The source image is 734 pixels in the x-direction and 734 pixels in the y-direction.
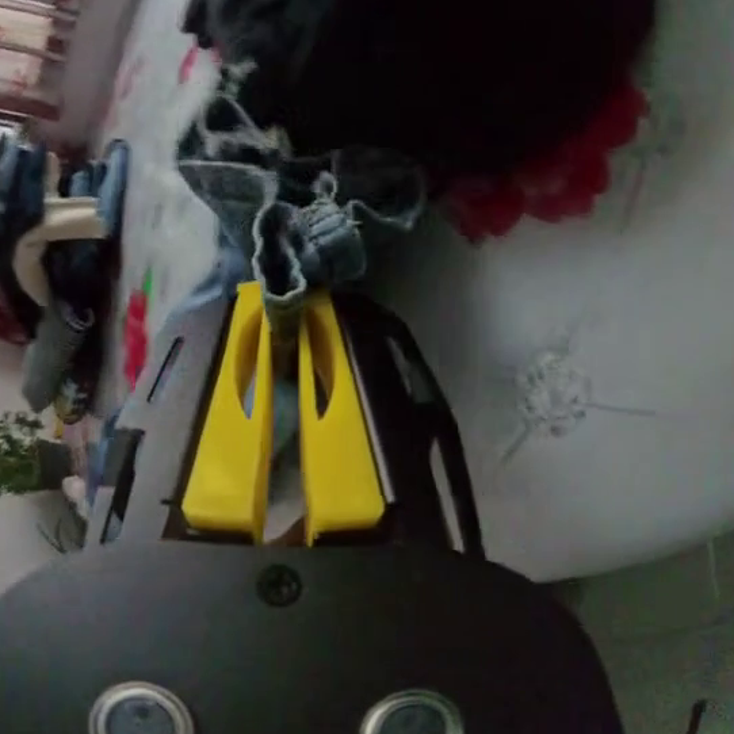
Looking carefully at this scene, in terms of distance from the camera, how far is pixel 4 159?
0.508m

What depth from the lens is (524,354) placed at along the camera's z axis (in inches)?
7.07

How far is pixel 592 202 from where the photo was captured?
0.153 m

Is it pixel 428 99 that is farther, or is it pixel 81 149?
pixel 81 149

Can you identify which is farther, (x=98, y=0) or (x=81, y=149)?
(x=81, y=149)

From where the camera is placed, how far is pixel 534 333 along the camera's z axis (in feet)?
0.579

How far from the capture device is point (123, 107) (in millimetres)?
898

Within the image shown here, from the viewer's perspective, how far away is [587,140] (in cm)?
14.8

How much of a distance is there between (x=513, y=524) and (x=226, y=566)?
168 millimetres

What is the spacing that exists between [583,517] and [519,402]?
62 millimetres

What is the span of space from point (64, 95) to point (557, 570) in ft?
8.072

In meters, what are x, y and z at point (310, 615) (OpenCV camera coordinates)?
(-0.006, 0.035, 0.048)

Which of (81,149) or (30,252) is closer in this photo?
(30,252)

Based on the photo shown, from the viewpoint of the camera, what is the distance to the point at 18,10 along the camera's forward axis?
2.287ft

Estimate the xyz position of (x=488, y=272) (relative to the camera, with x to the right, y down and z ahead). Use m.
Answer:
(0.063, -0.045, 0.191)

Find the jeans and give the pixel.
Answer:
(293,225)

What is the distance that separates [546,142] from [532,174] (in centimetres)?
1.7

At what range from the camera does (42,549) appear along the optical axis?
4.478ft
